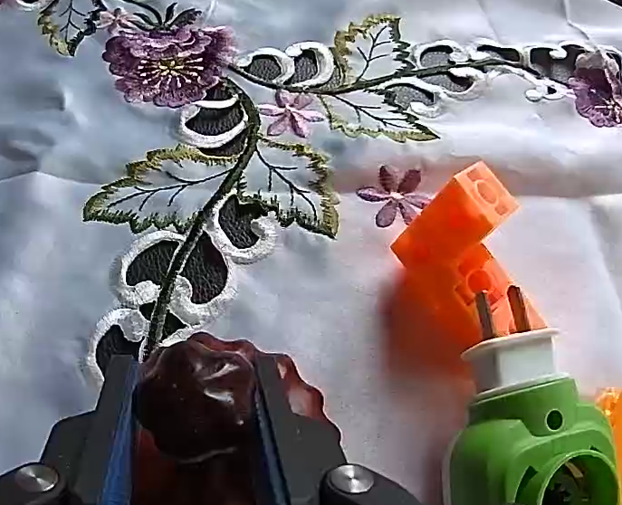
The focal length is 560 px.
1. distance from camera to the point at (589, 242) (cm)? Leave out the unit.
21.7
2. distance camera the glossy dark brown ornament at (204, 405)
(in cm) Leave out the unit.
11.0
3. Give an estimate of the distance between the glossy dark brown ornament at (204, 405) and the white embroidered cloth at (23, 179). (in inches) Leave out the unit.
5.6
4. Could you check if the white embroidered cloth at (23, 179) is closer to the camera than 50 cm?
Yes
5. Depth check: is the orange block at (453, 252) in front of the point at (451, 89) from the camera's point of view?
Yes
